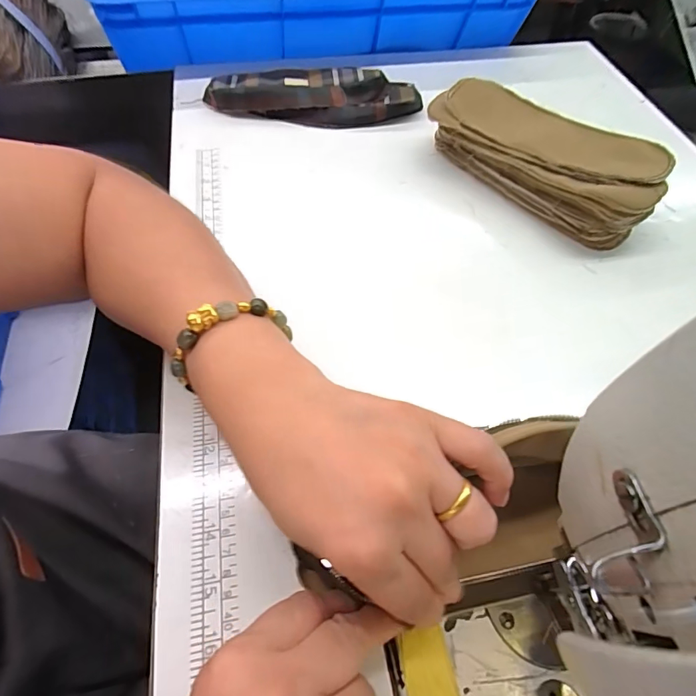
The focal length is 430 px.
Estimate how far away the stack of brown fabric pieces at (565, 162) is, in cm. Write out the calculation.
Opposite edges: (426, 110), (662, 198)
Real span ≈ 22.9 cm
Apparent span = √((662 - 426)² + (198 - 110)²) = 252 px
Distance from the camera = focal length × real span / apparent span = 430 × 22.9 / 252 = 39.1 cm
